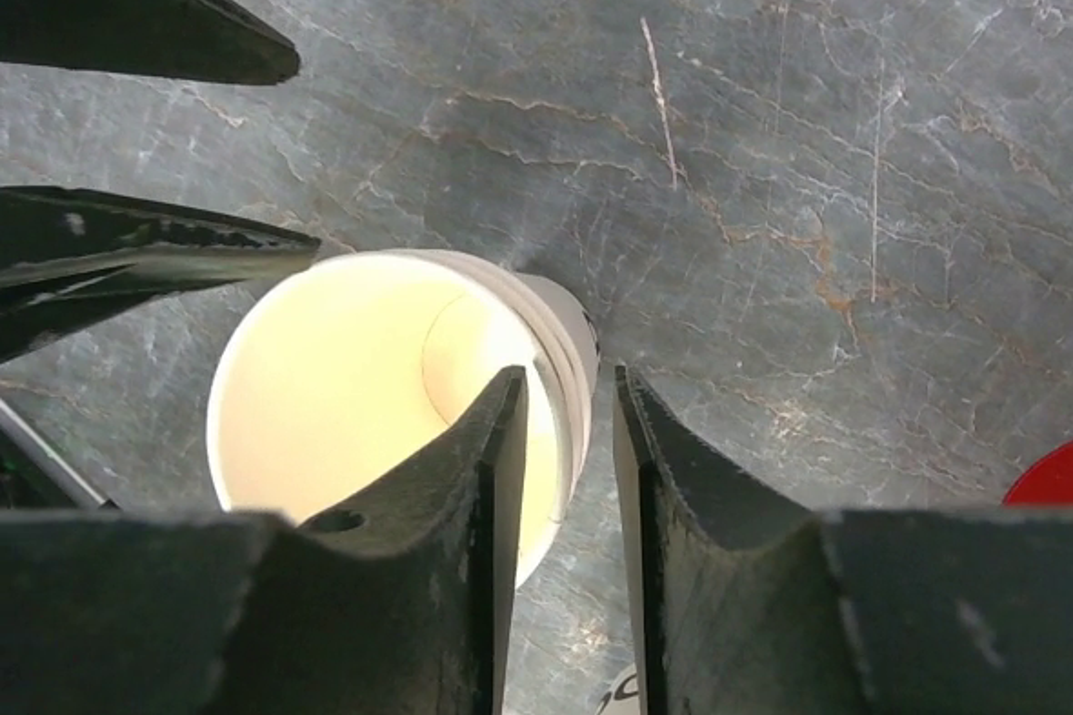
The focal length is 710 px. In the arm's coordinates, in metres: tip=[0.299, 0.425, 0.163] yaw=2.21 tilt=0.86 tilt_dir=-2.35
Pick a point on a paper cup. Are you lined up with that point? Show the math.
Paper cup: at (353, 330)
Going straight down, the gripper lands at: (584, 371)
Offset right in the image ≈ -0.073 m
Offset up in the image ≈ 0.007 m
Image right, in the arm's axes = (cos(yaw), sin(yaw)) = (cos(2.21), sin(2.21)) = (-0.597, 0.803)
Image up, in the arm's axes = (-sin(yaw), cos(yaw)) = (-0.803, -0.597)
Move = offset right × image right + offset up × image up = -0.073 × (-0.597, 0.803) + 0.007 × (-0.803, -0.597) = (0.038, -0.063) m
New position = tip + move = (0.299, 0.425) + (0.038, -0.063) = (0.337, 0.362) m
Distance to move = √(0.038² + (-0.063)²) = 0.074 m
Lined up (within 0.02 m)? 0.074 ≥ 0.02, so no
